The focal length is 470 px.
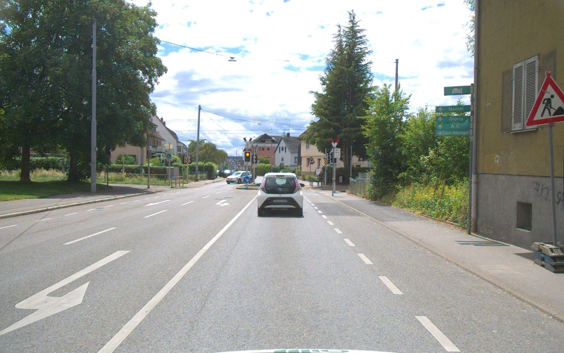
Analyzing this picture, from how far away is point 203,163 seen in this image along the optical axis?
262 feet

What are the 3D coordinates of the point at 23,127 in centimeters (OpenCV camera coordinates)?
(-1656, -276, 2991)

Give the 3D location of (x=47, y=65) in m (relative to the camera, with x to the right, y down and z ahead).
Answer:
(-14.51, -6.24, 28.77)

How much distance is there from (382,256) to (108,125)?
27.3 m

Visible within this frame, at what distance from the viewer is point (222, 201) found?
2376cm

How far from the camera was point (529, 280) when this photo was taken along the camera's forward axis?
6750mm

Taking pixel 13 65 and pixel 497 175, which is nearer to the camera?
pixel 497 175

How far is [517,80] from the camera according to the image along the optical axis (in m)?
9.73

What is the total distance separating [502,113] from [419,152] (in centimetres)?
1025

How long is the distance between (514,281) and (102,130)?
3033cm

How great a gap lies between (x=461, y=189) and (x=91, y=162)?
26.0 meters

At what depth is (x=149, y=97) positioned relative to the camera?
39.7 m

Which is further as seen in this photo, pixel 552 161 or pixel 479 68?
pixel 479 68

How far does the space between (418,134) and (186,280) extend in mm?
15482

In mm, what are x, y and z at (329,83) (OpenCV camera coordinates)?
(4826, -9630, 53105)

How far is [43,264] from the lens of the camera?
777 centimetres

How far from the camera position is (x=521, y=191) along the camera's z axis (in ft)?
31.3

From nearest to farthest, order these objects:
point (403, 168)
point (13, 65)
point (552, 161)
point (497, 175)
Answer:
1. point (552, 161)
2. point (497, 175)
3. point (403, 168)
4. point (13, 65)

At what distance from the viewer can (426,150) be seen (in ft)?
65.5

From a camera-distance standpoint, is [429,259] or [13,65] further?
[13,65]

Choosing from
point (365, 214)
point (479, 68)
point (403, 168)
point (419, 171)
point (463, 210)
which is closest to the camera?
point (479, 68)

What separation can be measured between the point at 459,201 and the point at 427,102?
724cm

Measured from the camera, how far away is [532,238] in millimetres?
9151
